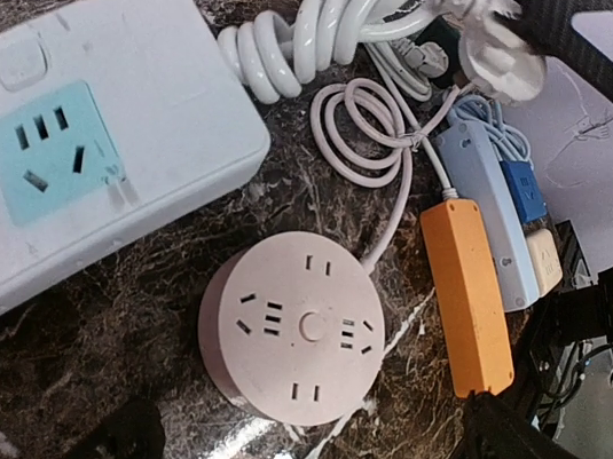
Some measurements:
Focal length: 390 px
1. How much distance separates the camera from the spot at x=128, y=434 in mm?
78
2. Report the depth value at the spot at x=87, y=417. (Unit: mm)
145
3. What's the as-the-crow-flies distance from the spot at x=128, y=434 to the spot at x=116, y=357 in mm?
97
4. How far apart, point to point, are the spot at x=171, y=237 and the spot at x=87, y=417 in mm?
99
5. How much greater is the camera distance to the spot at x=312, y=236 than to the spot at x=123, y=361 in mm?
45
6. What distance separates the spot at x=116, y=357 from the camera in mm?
162
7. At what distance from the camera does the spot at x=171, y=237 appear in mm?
194
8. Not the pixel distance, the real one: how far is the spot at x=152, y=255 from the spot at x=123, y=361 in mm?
54
